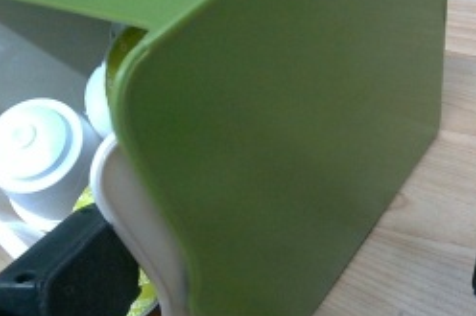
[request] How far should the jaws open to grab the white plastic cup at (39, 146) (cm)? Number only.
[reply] 4.0
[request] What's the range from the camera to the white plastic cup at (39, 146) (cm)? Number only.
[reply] 13.6
